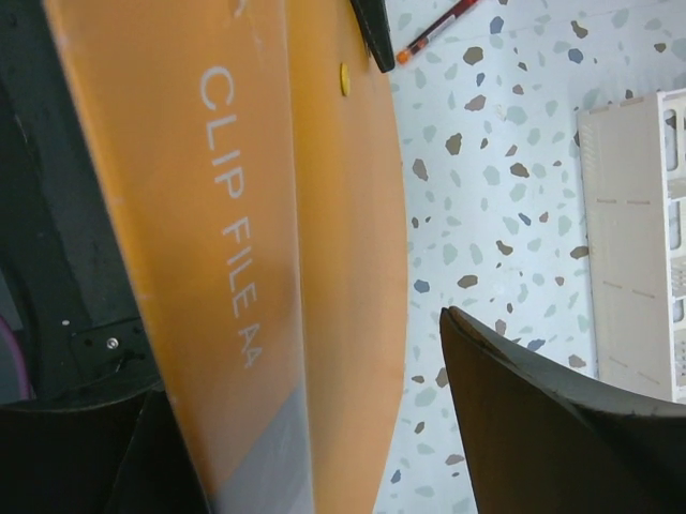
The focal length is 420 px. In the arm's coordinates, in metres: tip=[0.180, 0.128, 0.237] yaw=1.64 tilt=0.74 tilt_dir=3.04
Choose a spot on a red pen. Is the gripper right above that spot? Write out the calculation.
Red pen: at (420, 40)
Spot straight below the gripper: (310, 245)
Error right in the picture ≈ 0.094 m
Error up in the picture ≈ 0.175 m
Picture right, in the arm's axes = (cos(yaw), sin(yaw)) = (cos(1.64), sin(1.64)) = (-0.069, 0.998)
Picture up, in the arm's axes = (-sin(yaw), cos(yaw)) = (-0.998, -0.069)
Move = error right * picture right + error up * picture up = 0.094 * (-0.069, 0.998) + 0.175 * (-0.998, -0.069) = (-0.181, 0.082) m
Goal = tip + move = (0.180, 0.128) + (-0.181, 0.082) = (-0.001, 0.210) m
Distance to move = sqrt((-0.181)^2 + 0.082^2) = 0.199 m
Lined up (within 0.02 m)? 0.199 >= 0.02, so no
